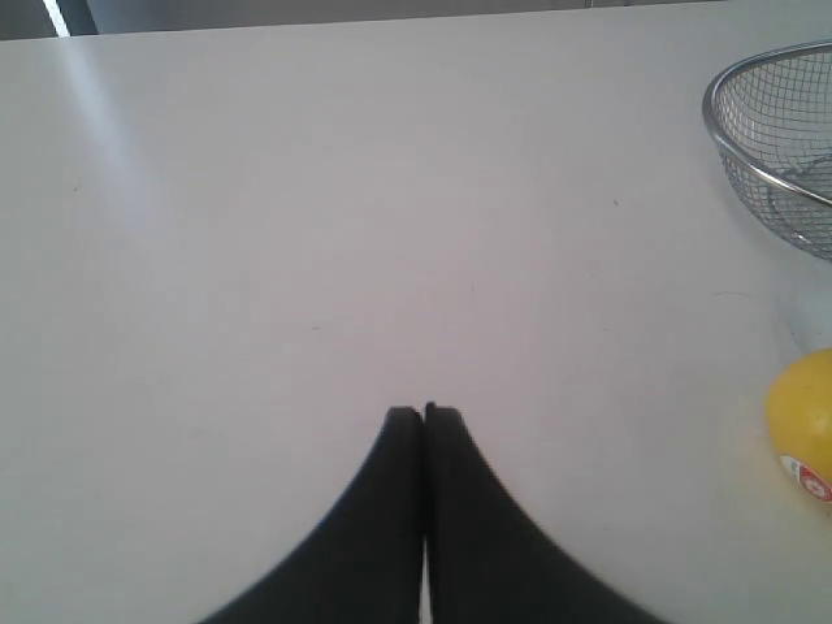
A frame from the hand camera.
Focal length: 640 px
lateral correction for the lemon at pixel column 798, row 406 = right
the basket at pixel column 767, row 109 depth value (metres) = 0.412
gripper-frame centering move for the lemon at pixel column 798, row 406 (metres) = right 0.139 / down 0.053
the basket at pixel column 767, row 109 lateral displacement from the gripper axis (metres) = right 0.224
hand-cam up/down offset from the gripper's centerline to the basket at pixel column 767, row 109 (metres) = up 0.031
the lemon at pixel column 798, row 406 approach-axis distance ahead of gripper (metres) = 0.105
